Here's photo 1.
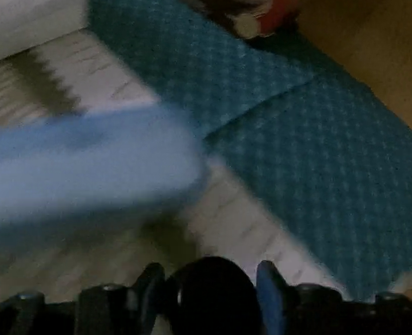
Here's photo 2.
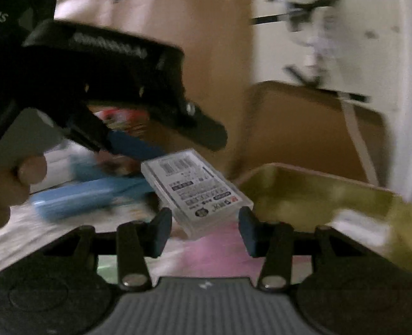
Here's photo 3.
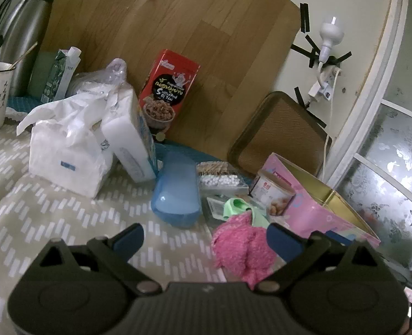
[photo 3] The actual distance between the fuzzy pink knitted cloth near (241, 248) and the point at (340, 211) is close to 56.2 cm.
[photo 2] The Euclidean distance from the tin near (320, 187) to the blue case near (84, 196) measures 43.0 cm.
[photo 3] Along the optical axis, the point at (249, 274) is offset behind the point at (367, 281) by 11.4 cm.
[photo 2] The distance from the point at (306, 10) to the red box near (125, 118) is 48.8 cm.
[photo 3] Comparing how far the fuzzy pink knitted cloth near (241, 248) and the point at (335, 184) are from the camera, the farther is the point at (335, 184).
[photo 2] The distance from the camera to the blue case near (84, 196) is 30.9 cm.
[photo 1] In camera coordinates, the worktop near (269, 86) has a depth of 24.8 cm.
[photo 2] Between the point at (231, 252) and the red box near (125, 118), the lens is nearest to the point at (231, 252).
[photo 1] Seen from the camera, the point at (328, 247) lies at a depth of 19.0 cm.
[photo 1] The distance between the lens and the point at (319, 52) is 30.5 cm.
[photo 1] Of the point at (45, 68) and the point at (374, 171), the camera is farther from the point at (374, 171).
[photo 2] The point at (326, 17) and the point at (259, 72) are 20.7 cm apart.
